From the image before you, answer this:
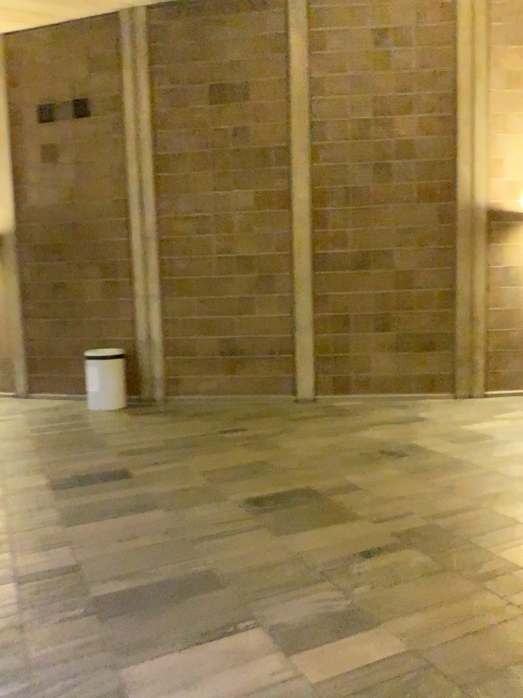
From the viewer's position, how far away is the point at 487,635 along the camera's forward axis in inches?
92.7

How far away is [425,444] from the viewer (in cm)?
495

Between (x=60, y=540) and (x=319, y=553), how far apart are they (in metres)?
1.48

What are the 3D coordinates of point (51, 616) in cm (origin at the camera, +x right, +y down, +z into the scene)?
(-91, 120, 255)

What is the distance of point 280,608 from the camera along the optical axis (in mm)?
2557

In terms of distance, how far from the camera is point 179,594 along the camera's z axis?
8.85 feet

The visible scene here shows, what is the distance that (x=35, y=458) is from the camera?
192 inches

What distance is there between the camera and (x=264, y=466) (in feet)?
15.1

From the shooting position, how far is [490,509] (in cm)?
357

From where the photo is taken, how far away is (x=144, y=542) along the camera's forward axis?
3.27 m

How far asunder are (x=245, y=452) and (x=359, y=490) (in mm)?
1277

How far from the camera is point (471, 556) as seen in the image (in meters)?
3.00

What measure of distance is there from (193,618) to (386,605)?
0.85 m

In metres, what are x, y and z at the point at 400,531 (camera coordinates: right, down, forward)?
(0.80, 1.09, 3.32)

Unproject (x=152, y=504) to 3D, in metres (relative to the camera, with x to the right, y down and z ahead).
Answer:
(-0.71, 1.08, 3.85)
